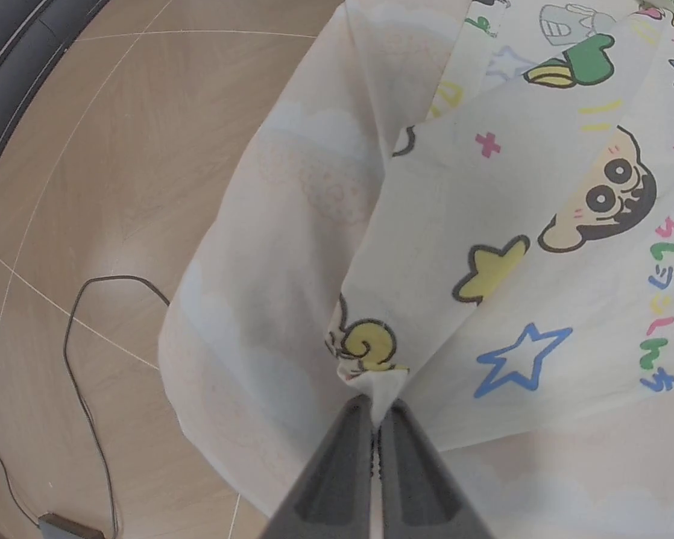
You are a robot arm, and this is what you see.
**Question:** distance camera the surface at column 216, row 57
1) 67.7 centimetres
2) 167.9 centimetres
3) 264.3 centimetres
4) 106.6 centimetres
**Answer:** 1

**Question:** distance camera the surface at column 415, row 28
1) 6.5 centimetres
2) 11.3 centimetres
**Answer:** 2

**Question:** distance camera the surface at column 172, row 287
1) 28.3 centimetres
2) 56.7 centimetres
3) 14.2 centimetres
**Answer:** 2

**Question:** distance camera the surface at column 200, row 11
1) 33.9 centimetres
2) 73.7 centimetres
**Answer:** 2

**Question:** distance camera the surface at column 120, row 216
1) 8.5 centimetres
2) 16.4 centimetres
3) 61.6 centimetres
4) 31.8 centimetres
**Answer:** 3

